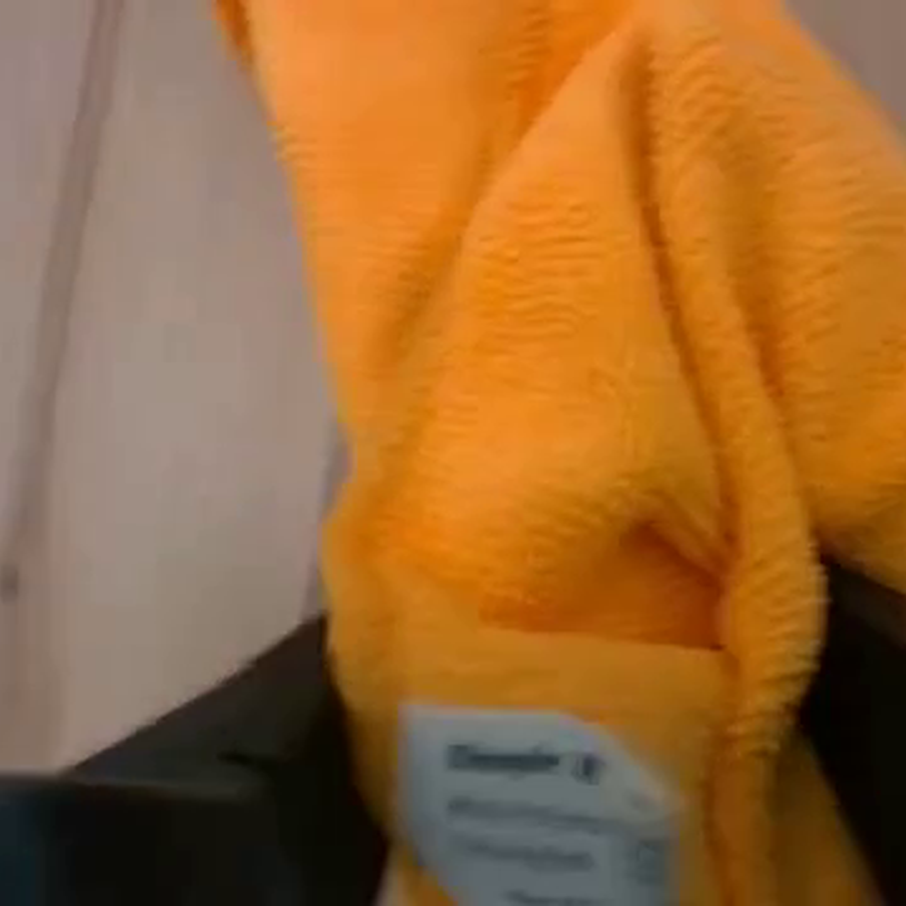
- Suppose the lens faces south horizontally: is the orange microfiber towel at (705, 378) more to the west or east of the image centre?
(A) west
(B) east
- (A) west
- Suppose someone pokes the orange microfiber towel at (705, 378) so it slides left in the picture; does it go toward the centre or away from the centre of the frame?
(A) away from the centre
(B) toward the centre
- (B) toward the centre
